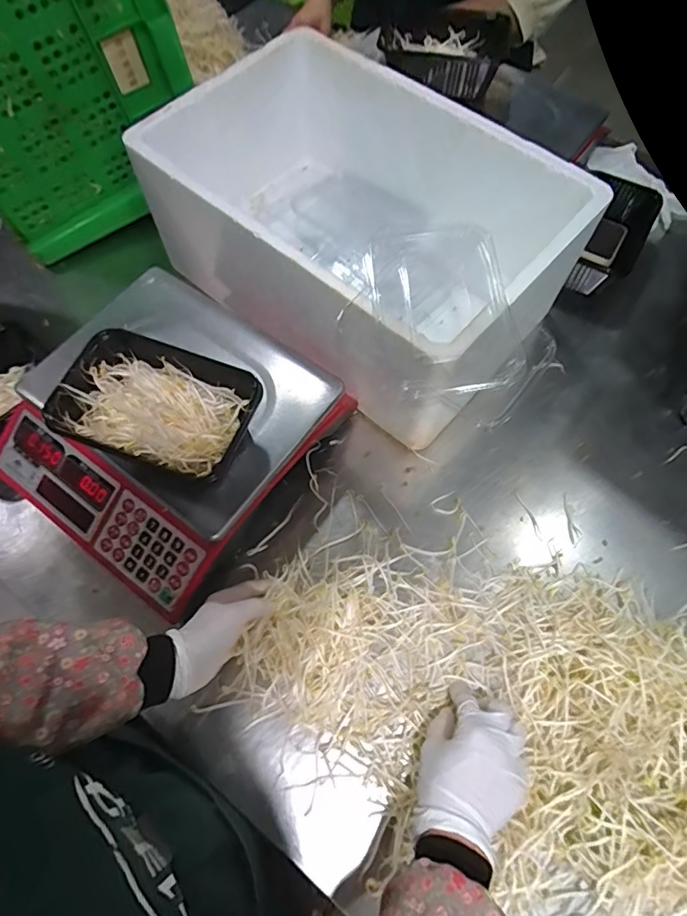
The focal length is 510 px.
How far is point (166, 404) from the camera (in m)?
0.46
